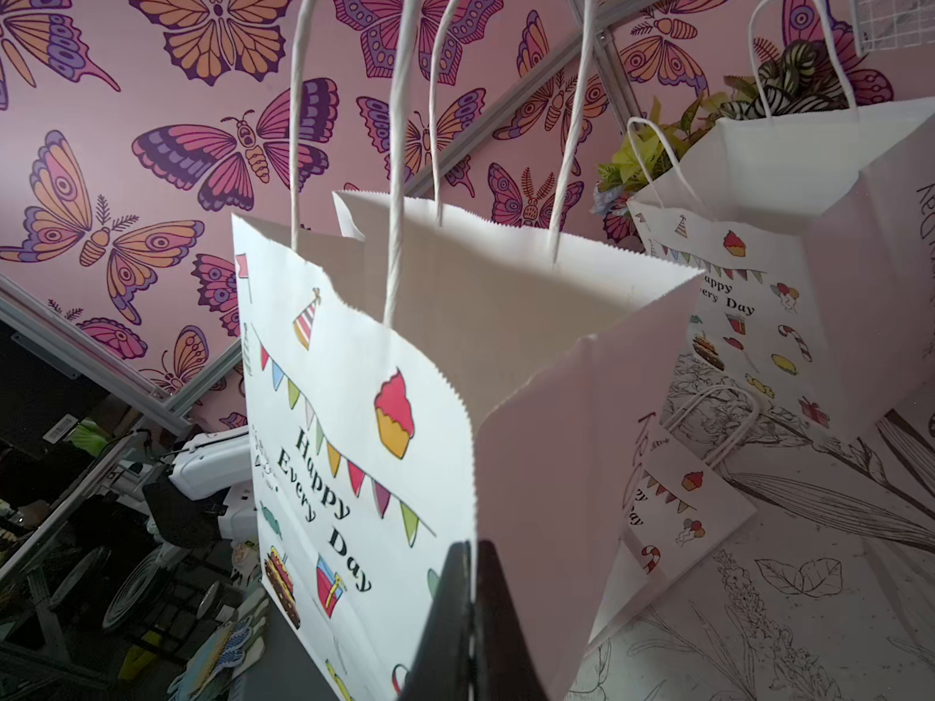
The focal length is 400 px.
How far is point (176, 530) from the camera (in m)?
0.495
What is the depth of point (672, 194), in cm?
46.1
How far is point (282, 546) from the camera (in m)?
0.240
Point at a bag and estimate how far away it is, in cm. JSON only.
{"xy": [813, 223], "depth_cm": 29.1}
